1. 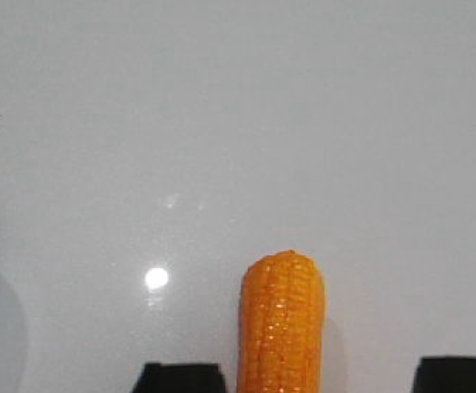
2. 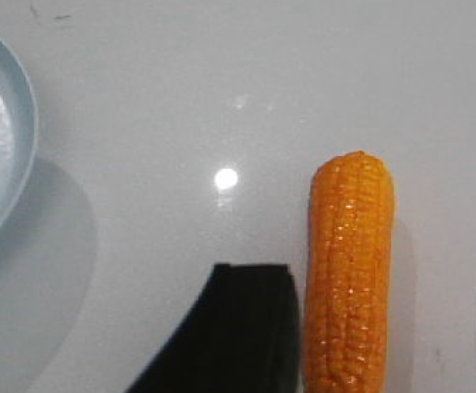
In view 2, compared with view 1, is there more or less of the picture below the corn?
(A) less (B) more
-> (B)
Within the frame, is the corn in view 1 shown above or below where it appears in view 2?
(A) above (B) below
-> (B)
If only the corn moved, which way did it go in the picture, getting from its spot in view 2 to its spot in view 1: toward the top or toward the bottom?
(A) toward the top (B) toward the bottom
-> (B)
